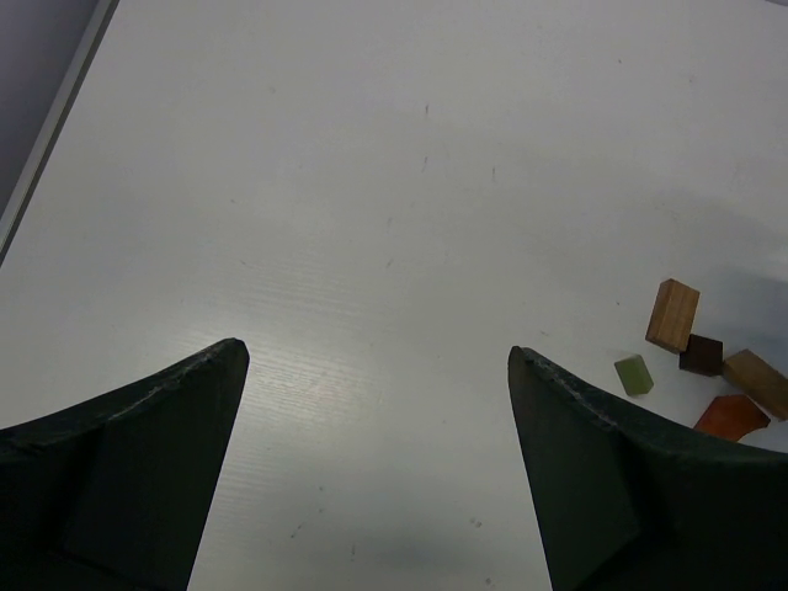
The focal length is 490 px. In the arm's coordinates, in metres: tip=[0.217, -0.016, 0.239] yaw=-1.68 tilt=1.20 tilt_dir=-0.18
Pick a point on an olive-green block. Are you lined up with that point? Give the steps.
Olive-green block: at (633, 372)
Going straight down, the gripper lands at: (338, 412)
Offset right in the picture ≈ 0.242 m
Offset up in the picture ≈ 0.035 m
Picture right, in the arm's axes = (cos(yaw), sin(yaw)) = (cos(-1.68), sin(-1.68)) = (-0.109, -0.994)
Picture up, in the arm's axes = (-sin(yaw), cos(yaw)) = (0.994, -0.109)
Move = offset right × picture right + offset up × picture up = 0.242 × (-0.109, -0.994) + 0.035 × (0.994, -0.109) = (0.008, -0.244) m
New position = tip + move = (0.217, -0.016) + (0.008, -0.244) = (0.225, -0.260) m
Length of the move = √(0.008² + (-0.244)²) = 0.244 m
Lined up (within 0.02 m)? 0.244 ≥ 0.02, so no
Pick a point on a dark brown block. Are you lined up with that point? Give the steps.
Dark brown block: at (702, 357)
Going straight down, the gripper lands at: (338, 412)
Offset right in the picture ≈ 0.305 m
Offset up in the picture ≈ 0.047 m
Picture right, in the arm's axes = (cos(yaw), sin(yaw)) = (cos(-1.68), sin(-1.68)) = (-0.109, -0.994)
Picture up, in the arm's axes = (-sin(yaw), cos(yaw)) = (0.994, -0.109)
Move = offset right × picture right + offset up × picture up = 0.305 × (-0.109, -0.994) + 0.047 × (0.994, -0.109) = (0.013, -0.308) m
New position = tip + move = (0.217, -0.016) + (0.013, -0.308) = (0.230, -0.324) m
Length of the move = √(0.013² + (-0.308)²) = 0.308 m
Lined up (within 0.02 m)? 0.308 ≥ 0.02, so no
